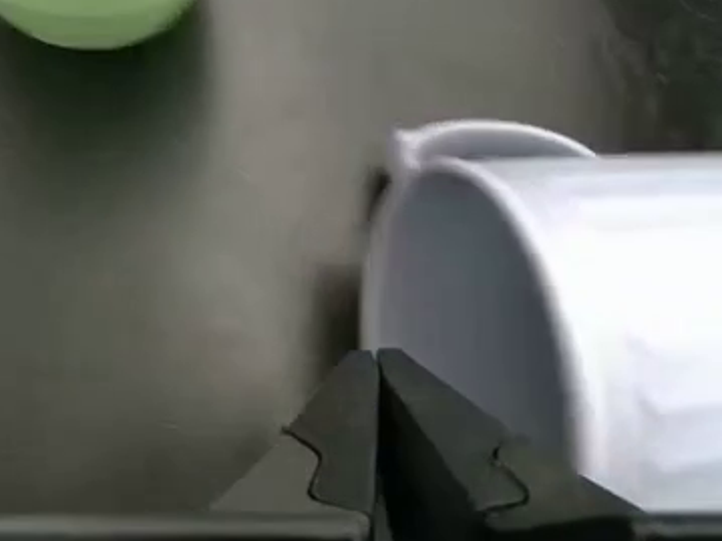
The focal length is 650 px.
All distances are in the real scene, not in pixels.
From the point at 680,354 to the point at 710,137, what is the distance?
0.170 metres

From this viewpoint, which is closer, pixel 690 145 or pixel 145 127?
pixel 145 127

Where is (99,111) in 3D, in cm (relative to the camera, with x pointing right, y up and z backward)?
(-7.1, 4.3, -16.9)

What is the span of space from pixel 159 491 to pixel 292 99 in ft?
0.369

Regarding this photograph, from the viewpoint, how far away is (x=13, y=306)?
15.1 cm

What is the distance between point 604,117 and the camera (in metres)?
0.224

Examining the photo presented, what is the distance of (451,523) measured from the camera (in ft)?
0.218

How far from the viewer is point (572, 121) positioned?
21.9cm

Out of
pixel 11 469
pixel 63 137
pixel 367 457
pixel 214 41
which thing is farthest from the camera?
pixel 214 41

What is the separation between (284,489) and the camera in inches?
2.39

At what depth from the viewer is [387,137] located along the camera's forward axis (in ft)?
0.640

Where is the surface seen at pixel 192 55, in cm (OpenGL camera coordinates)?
(-4.9, 6.2, -18.1)

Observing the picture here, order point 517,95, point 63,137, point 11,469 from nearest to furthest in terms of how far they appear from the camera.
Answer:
1. point 11,469
2. point 63,137
3. point 517,95

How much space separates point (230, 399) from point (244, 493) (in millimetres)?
105

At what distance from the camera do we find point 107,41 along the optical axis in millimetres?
166

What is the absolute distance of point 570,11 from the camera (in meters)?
0.231

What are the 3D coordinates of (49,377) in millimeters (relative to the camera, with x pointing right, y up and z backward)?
(-75, -26, -150)

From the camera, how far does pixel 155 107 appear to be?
17.4 cm

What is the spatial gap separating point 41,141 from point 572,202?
5.16 inches

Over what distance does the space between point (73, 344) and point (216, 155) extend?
63 mm

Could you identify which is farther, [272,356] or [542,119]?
[542,119]

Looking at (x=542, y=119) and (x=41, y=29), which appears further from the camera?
(x=542, y=119)

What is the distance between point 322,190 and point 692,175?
0.095 metres
